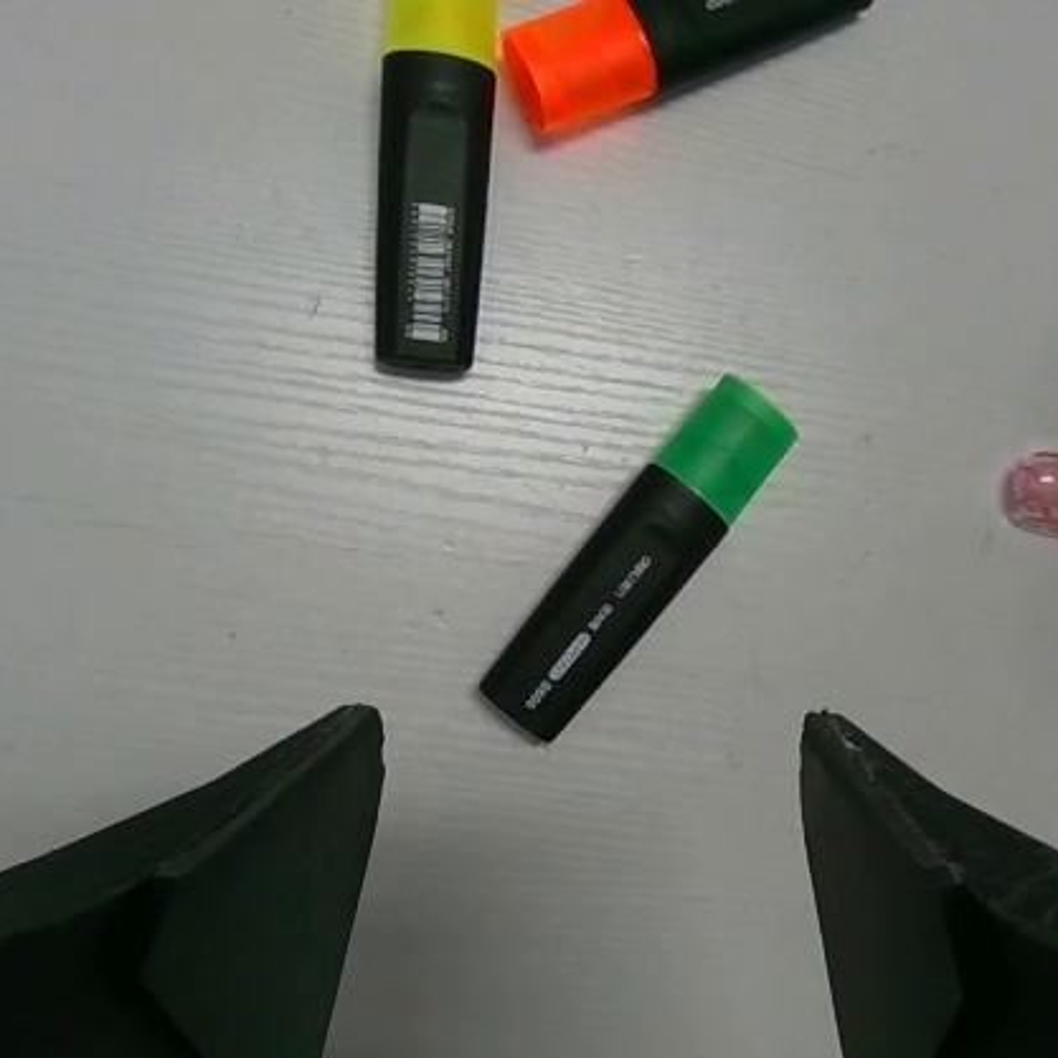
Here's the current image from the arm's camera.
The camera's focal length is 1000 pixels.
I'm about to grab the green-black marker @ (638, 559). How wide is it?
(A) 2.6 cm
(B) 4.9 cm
A
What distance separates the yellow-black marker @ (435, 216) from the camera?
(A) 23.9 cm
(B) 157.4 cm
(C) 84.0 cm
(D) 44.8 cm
A
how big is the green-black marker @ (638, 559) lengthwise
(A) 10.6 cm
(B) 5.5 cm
A
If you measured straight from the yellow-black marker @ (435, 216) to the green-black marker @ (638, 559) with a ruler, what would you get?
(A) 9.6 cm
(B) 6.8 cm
A
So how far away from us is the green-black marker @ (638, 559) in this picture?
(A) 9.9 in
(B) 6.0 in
A
